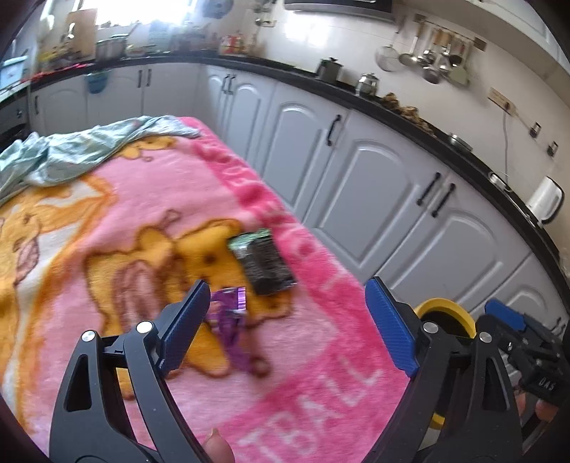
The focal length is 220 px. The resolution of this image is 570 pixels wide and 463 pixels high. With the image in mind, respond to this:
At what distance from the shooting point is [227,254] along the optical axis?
23.8cm

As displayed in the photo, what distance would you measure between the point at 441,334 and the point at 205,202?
0.30 m

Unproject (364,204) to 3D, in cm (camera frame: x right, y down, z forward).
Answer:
(29.0, -8.0, 76.4)

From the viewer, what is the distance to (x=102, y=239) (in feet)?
0.62

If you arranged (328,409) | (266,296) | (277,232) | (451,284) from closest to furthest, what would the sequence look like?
(328,409), (266,296), (277,232), (451,284)

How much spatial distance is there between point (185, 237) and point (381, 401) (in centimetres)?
28.3

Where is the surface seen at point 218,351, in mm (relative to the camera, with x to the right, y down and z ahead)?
(-57, 108, 162)

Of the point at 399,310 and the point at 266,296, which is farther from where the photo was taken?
the point at 266,296

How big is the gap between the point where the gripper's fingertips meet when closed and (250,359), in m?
0.09

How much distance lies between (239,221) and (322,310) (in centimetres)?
14.7

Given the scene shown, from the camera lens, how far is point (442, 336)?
0.06 m

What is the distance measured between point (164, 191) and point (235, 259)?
0.522 feet

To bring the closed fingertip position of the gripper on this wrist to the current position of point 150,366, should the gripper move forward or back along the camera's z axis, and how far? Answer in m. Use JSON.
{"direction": "back", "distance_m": 0.082}

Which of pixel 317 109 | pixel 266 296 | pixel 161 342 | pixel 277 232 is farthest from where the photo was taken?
pixel 317 109

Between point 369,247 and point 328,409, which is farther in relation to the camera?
point 369,247

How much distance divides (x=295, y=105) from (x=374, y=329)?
87.1cm

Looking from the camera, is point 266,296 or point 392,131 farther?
point 392,131

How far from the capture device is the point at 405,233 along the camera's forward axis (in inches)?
26.58

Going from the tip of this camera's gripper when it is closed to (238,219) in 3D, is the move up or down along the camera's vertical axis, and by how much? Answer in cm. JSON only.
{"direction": "up", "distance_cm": 4.4}

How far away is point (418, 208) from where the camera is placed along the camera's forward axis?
2.021 feet

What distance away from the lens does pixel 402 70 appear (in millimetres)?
862

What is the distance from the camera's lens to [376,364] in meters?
0.18

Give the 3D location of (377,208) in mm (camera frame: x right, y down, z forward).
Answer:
(327, -63, 731)

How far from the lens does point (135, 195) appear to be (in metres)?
0.26

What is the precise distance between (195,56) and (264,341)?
5.671 feet

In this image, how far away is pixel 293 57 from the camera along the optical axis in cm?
129.6

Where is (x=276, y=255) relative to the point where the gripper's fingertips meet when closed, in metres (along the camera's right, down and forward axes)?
(-0.009, -0.003, 0.115)
